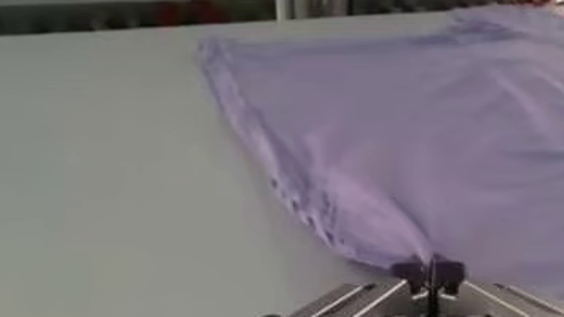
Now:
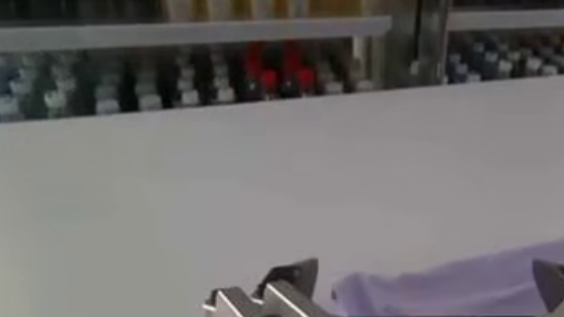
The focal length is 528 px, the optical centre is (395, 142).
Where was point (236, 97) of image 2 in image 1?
hidden
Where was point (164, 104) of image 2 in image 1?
hidden
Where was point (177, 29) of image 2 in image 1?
out of view
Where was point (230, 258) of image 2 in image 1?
[61, 134]
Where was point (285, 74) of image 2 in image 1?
hidden
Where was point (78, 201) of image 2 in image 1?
out of view
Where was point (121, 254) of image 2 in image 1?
out of view
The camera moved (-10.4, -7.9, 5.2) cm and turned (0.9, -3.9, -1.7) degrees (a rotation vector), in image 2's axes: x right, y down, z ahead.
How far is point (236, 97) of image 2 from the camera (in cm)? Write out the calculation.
In image 1: hidden, so can't triangulate
Estimated depth ≈ 108.2 cm
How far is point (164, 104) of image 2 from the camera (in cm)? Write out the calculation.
In image 1: hidden, so can't triangulate
Estimated depth ≈ 108.9 cm
